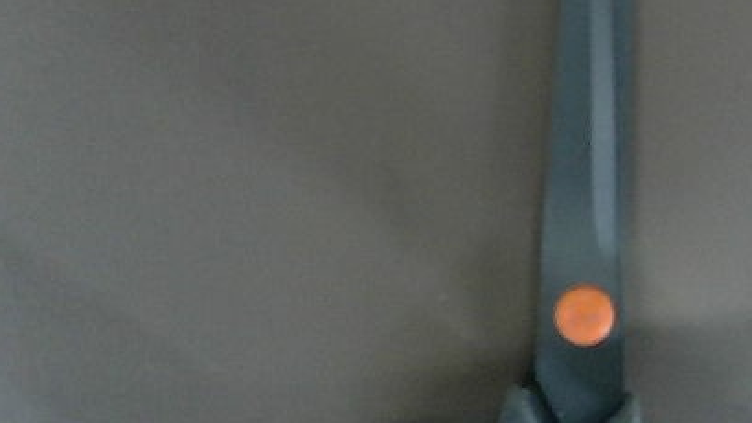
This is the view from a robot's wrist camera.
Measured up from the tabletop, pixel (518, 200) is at 0.000 m.
